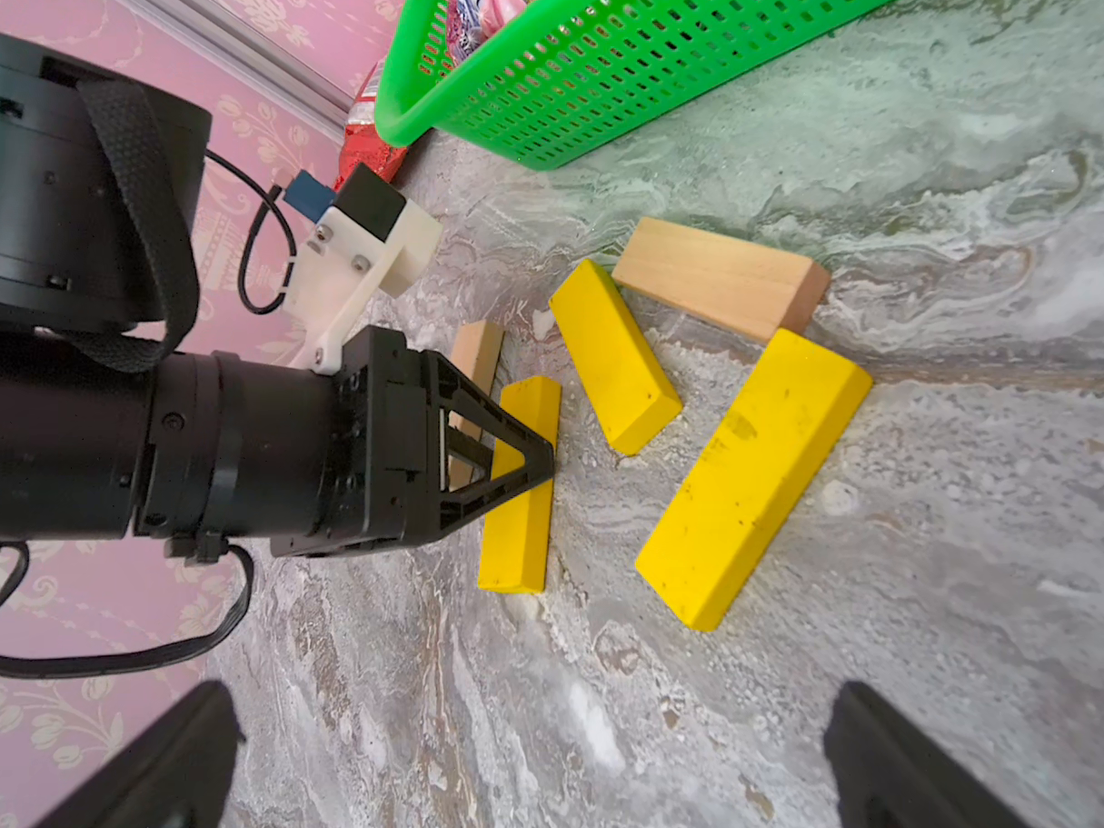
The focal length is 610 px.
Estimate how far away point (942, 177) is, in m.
0.191
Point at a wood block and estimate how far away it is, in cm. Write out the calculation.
Position in the image: (750, 287)
Edge pixels: (706, 319), (736, 239)
Size in pixels = sqrt((736 - 706)^2 + (319 - 239)^2) = 85 px
Actual size ≈ 3.0 cm
Depth = focal length * actual size / size in pixels = 610 * 3.0 / 85 = 21.5 cm
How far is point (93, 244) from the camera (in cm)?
15.5
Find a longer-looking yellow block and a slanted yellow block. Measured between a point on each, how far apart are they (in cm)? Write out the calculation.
Longer-looking yellow block: at (805, 390), depth ≈ 18.6 cm
Slanted yellow block: at (629, 390), depth ≈ 24.2 cm
Offset in the image plane ≈ 4.4 cm
Depth offset = 24.2 - 18.6 = 5.6 cm
Total distance = sqrt(offset in the image plane^2 + depth offset^2) = sqrt(4.4^2 + 5.6^2) = 7.1 cm
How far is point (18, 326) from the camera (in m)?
0.167
